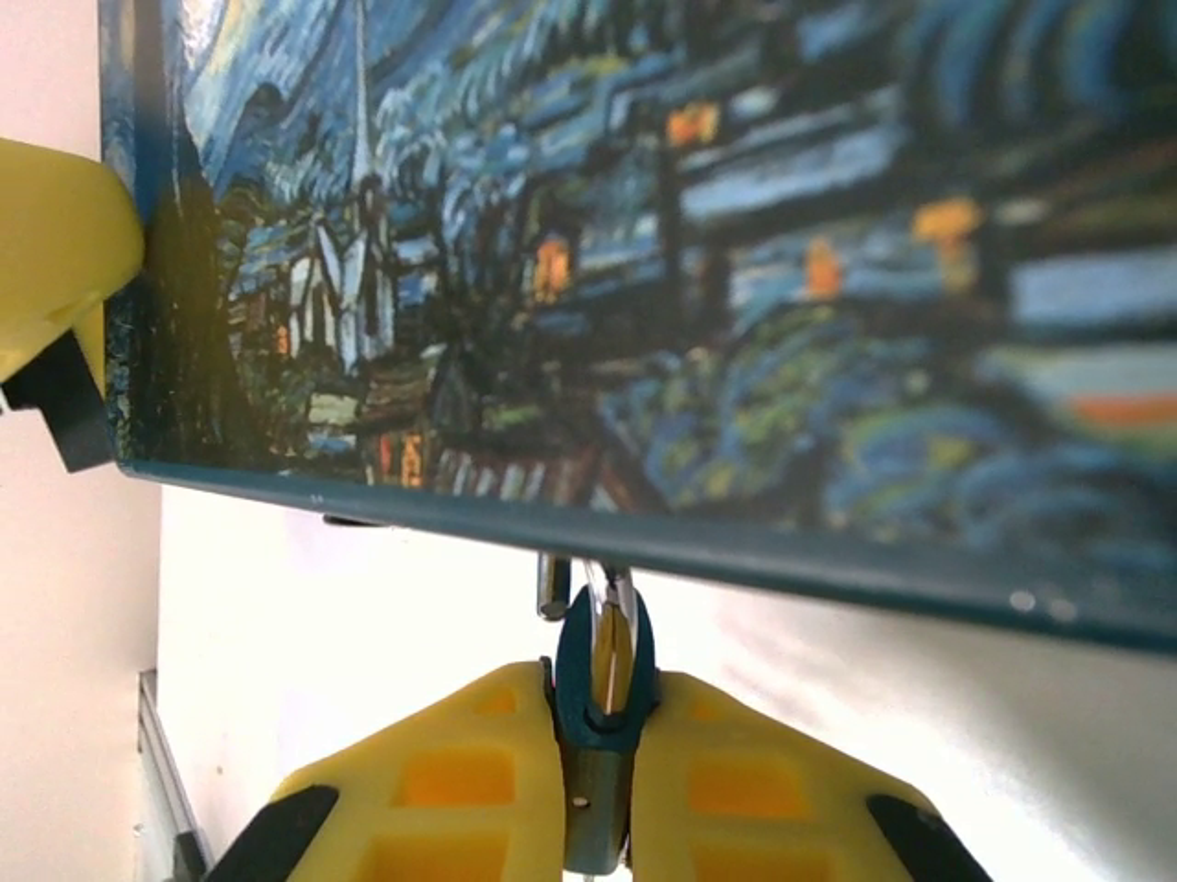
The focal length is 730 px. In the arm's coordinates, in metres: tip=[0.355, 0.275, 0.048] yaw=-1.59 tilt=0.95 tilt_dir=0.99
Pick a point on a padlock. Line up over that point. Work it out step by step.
Padlock: pixel (596, 671)
Going straight down, the gripper lands at: (776, 643)
Gap right in the picture ≈ 0.014 m, after correcting for the viewing angle (in raw pixels, the point is left of the landing spot)
Gap up in the picture ≈ 0.009 m, after correcting for the viewing angle (in raw pixels, the point is below the landing spot)
Picture right, in the arm's axes = (cos(yaw), sin(yaw)) = (cos(-1.59), sin(-1.59)) = (-0.019, -1.000)
Picture up, in the arm's axes = (-sin(yaw), cos(yaw)) = (1.000, -0.019)
Move = gap right · picture right + gap up · picture up = 0.014 · (-0.019, -1.000) + 0.009 · (1.000, -0.019) = (0.009, -0.014) m
New position = tip + move = (0.355, 0.275) + (0.009, -0.014) = (0.364, 0.261) m
Length of the move = √(0.009² + (-0.014)²) = 0.017 m
Already lined up (within 0.02 m)? 0.017 < 0.02, so yes
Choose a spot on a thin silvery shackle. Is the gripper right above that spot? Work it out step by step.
Thin silvery shackle: pixel (620, 596)
Going straight down, the gripper lands at: (776, 643)
Gap right in the picture ≈ 0.015 m, after correcting for the viewing angle (in raw pixels, the point is left of the landing spot)
Gap up in the picture ≈ 0.017 m
Picture right, in the arm's axes = (cos(yaw), sin(yaw)) = (cos(-1.59), sin(-1.59)) = (-0.019, -1.000)
Picture up, in the arm's axes = (-sin(yaw), cos(yaw)) = (1.000, -0.019)
Move = gap right · picture right + gap up · picture up = 0.015 · (-0.019, -1.000) + 0.017 · (1.000, -0.019) = (0.017, -0.015) m
New position = tip + move = (0.355, 0.275) + (0.017, -0.015) = (0.372, 0.260) m
Length of the move = √(0.017² + (-0.015)²) = 0.023 m
Lined up (within 0.02 m)? 0.023 ≥ 0.02, so no
